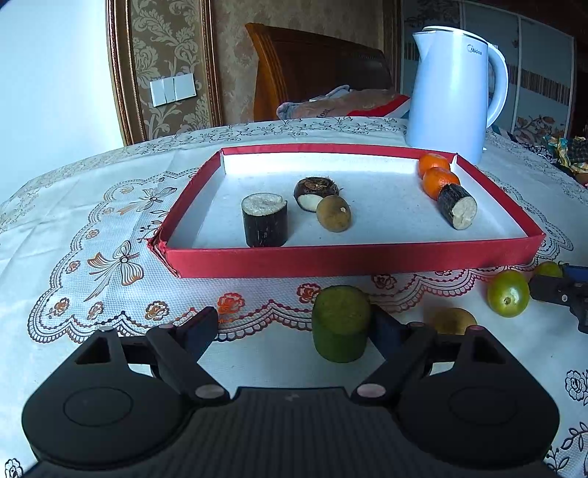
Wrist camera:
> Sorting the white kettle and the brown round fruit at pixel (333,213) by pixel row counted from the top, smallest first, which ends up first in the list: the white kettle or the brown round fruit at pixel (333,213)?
the white kettle
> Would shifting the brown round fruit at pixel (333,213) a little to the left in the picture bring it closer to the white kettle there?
no
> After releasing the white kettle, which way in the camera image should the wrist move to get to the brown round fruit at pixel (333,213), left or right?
left
